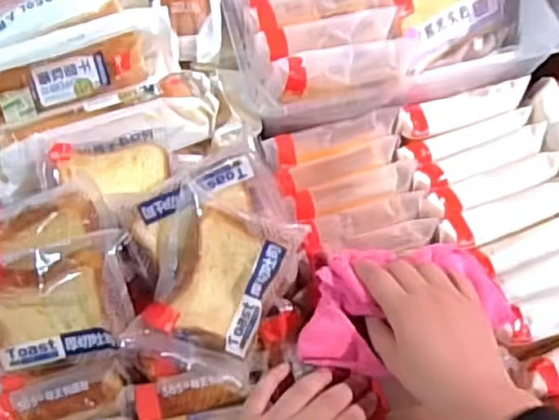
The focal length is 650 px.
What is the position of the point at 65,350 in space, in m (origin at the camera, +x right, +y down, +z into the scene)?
(-0.171, 0.113, 0.505)

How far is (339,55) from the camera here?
0.574 m

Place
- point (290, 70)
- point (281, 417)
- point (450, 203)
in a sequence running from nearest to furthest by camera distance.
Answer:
point (281, 417) → point (290, 70) → point (450, 203)

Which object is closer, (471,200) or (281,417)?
(281,417)

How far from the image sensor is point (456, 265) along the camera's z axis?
567mm

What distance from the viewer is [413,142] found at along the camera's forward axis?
63.4 cm

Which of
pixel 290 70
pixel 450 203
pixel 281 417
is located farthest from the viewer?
pixel 450 203

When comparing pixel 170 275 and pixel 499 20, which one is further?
pixel 499 20

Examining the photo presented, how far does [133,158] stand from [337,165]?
0.189 meters

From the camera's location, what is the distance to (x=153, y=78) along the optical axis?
607 mm

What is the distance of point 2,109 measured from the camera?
577 millimetres

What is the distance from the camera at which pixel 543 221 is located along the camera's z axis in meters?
0.613

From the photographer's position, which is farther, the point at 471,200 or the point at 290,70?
the point at 471,200

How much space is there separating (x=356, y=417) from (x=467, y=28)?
374 millimetres

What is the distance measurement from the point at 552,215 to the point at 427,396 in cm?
22.2

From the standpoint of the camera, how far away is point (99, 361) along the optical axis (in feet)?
1.740

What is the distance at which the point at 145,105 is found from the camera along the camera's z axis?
59.0cm

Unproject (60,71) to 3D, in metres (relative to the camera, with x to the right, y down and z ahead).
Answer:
(-0.200, -0.127, 0.571)

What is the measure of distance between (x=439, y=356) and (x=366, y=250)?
121mm

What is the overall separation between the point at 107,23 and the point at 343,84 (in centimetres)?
22.4

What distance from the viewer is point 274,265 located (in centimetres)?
51.9

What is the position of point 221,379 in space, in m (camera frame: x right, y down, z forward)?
(-0.049, 0.138, 0.536)

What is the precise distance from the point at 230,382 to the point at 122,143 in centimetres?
23.4
